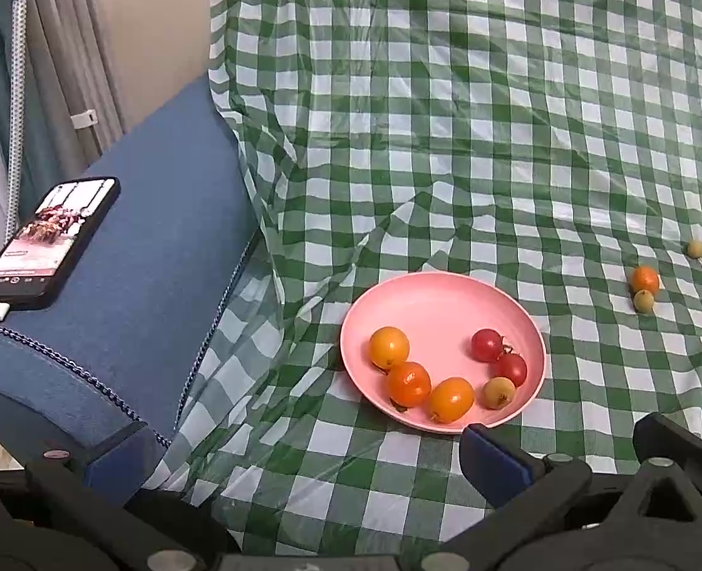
How much distance lies between the round pink plastic plate at (x=443, y=303) and the green-and-white checked tablecloth at (x=480, y=115), point to point in millimeters?
roughly 332 mm

depth of the black smartphone at (x=51, y=237)
(Unit: millimeters)
roughly 312 mm

What distance is the round pink plastic plate at (x=443, y=303) from the camera at in millimeters?
roughly 489 mm

For my depth test, please say which of the blue fabric armrest at (x=123, y=297) and the small yellow-brown fruit at (x=499, y=392) is the farther object.
the small yellow-brown fruit

how far the small yellow-brown fruit at (x=499, y=392) from the pale green berry at (x=643, y=301)
(Unit: millimeters)
roughly 254 mm

